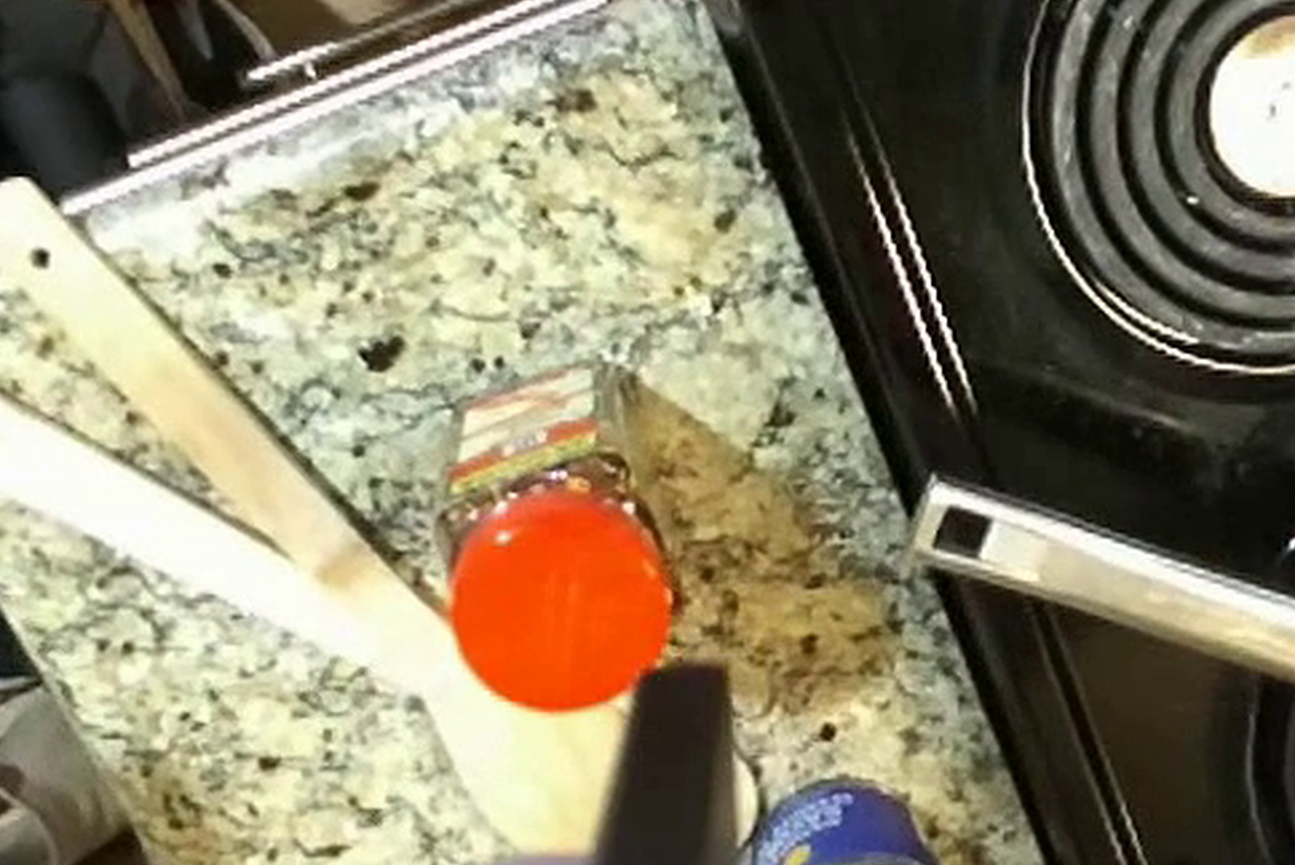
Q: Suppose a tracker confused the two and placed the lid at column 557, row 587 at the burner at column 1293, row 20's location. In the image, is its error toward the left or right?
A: right
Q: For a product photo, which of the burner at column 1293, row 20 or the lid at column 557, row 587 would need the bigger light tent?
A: the burner
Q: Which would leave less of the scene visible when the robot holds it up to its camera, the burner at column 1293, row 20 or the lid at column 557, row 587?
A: the burner
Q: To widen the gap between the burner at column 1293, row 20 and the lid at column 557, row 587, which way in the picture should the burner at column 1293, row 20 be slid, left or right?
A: right
